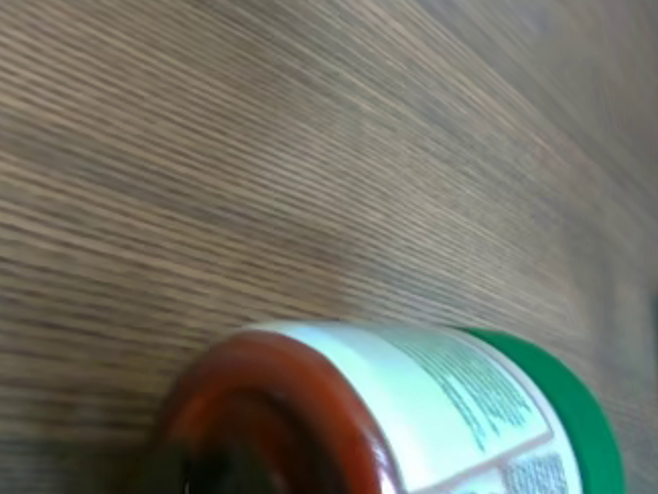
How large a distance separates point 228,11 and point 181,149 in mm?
42

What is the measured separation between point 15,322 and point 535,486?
9.7 cm

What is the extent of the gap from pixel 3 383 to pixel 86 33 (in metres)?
0.075

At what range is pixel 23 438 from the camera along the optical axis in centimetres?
11.7

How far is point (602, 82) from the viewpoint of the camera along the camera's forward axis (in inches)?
14.86

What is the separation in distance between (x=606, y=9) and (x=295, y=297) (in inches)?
11.93

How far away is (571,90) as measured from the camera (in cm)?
34.2

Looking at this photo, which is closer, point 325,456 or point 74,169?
point 325,456

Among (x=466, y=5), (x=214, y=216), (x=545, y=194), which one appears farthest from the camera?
(x=545, y=194)

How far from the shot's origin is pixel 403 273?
21.9 cm

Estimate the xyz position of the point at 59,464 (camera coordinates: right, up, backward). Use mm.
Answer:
(-53, -43, -123)

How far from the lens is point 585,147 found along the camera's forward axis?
0.350 meters

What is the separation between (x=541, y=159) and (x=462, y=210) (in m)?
0.076

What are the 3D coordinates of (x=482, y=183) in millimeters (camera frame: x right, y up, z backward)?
(57, 24, -266)

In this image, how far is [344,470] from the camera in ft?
0.329

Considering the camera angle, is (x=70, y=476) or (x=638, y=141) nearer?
(x=70, y=476)

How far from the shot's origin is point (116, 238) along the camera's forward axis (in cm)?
13.7

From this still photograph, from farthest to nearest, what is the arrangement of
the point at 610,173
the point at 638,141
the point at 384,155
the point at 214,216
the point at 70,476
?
1. the point at 638,141
2. the point at 610,173
3. the point at 384,155
4. the point at 214,216
5. the point at 70,476

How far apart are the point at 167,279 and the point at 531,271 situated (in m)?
0.188

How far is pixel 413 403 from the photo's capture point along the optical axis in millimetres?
109

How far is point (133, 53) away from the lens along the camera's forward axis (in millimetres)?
144

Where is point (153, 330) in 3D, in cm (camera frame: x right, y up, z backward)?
(-3.9, -1.9, -14.2)

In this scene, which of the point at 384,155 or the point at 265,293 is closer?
the point at 265,293
